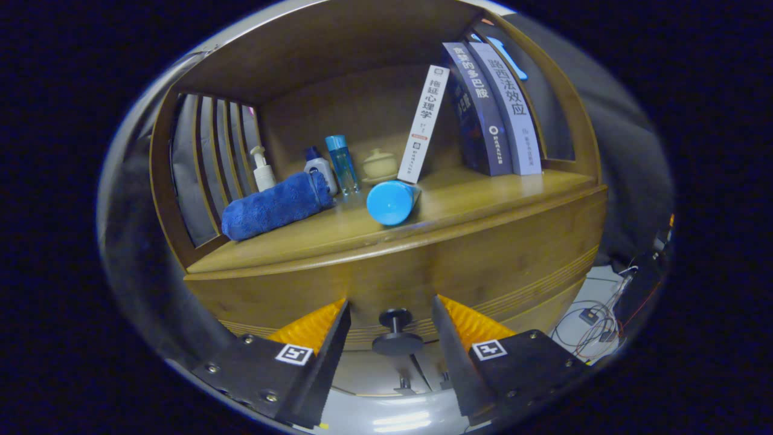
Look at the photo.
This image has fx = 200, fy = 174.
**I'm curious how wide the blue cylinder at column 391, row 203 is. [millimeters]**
Approximately 34 millimeters

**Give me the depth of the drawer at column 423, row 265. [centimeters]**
Approximately 13.6 centimeters

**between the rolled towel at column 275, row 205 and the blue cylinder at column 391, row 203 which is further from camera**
The rolled towel

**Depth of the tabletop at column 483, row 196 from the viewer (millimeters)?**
Approximately 163 millimeters

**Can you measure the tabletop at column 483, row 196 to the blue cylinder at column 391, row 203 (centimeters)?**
Approximately 8.7 centimeters

